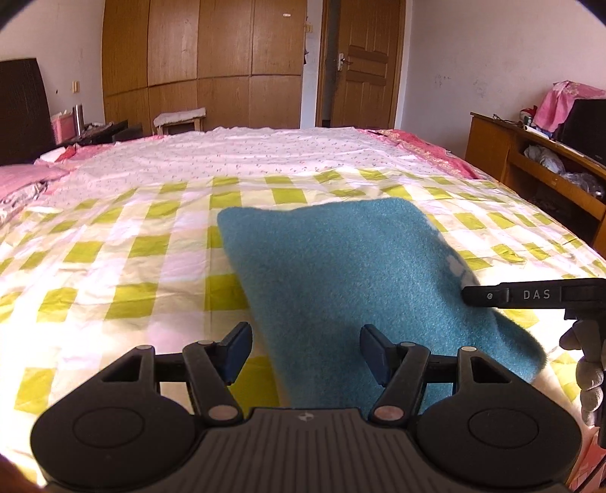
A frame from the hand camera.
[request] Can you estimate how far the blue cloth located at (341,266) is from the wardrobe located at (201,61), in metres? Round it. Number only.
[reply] 2.26
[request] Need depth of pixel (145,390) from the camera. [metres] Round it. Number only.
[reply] 0.06
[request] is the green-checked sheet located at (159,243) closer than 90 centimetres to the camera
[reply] yes
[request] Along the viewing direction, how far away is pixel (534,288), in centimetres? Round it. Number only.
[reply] 15
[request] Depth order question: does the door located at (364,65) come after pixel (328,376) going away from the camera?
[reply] yes
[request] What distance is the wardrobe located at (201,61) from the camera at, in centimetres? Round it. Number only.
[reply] 164
